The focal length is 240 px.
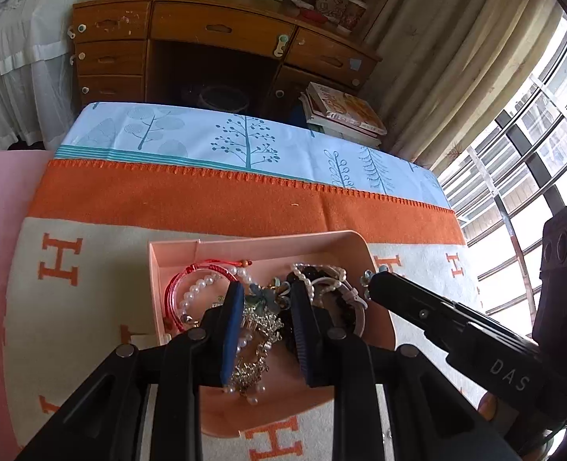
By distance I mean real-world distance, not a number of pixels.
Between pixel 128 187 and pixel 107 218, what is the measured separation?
0.038 metres

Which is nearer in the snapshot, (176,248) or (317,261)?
(176,248)

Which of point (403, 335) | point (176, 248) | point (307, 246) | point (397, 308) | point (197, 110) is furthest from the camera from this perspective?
point (197, 110)

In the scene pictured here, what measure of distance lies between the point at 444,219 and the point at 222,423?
45.1 centimetres

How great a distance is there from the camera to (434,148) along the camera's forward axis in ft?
1.796

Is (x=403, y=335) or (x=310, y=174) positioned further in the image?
(x=310, y=174)

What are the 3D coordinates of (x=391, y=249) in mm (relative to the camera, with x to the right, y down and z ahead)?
(136, 25, 284)

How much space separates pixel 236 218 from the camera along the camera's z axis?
22.6 cm

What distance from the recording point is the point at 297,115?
751mm

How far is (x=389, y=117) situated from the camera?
73.5cm

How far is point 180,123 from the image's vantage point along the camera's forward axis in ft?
0.855

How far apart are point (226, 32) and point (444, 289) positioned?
0.896 metres

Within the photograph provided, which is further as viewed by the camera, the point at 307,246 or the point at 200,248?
the point at 307,246

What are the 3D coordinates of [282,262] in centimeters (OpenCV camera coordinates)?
(0.0, 2.8, 21.7)

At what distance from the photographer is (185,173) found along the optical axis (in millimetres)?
227

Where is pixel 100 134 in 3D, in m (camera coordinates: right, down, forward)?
(-0.215, -0.113, 0.209)

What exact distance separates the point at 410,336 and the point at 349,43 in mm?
885

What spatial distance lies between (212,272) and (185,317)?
0.143ft

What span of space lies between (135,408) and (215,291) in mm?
136

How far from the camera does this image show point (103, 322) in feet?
0.455

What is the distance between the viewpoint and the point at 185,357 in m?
0.066

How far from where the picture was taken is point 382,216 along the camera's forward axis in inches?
12.07

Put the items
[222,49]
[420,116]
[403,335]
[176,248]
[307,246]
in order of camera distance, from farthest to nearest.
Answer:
[222,49] → [420,116] → [403,335] → [307,246] → [176,248]
